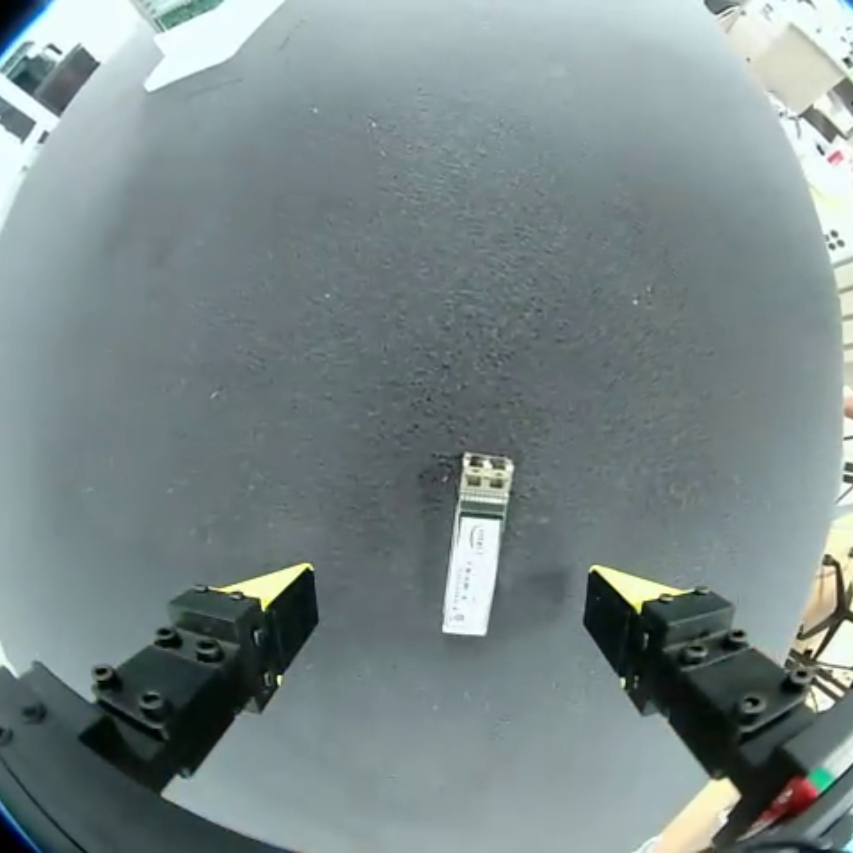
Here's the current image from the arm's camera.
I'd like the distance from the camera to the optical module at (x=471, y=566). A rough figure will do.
0.10 m.
